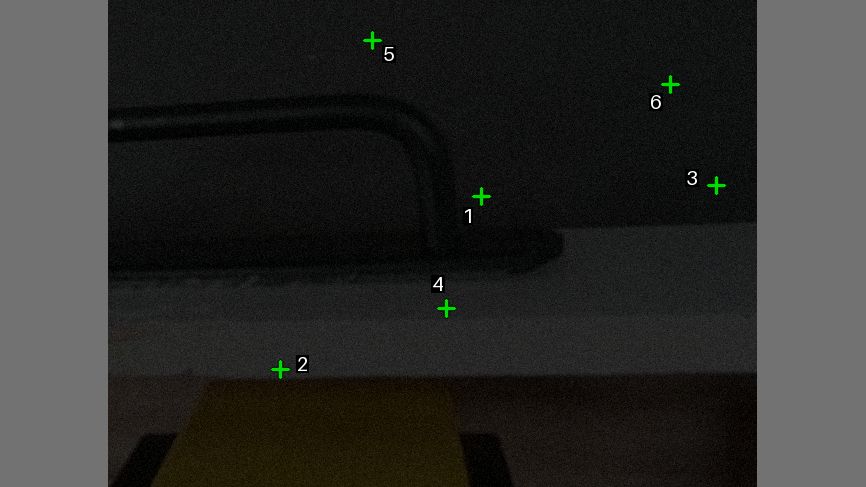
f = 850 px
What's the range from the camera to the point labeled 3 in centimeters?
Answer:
30 centimetres
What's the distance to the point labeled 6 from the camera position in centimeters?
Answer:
29 centimetres
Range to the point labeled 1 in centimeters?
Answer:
30 centimetres
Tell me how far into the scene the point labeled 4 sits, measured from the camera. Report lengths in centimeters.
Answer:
14 centimetres
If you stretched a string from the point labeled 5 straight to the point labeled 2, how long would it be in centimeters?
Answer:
18 centimetres
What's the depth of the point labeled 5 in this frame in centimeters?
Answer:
29 centimetres
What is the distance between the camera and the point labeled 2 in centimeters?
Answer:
13 centimetres
